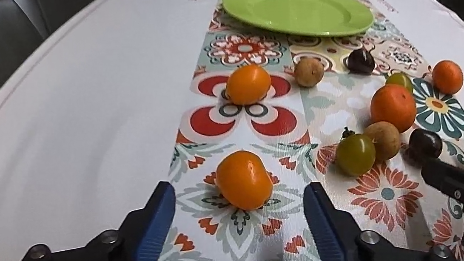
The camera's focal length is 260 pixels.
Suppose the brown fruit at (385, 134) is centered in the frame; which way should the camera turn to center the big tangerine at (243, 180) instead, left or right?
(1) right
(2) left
(2)
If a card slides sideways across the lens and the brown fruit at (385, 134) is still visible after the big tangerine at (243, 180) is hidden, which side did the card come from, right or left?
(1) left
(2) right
(1)
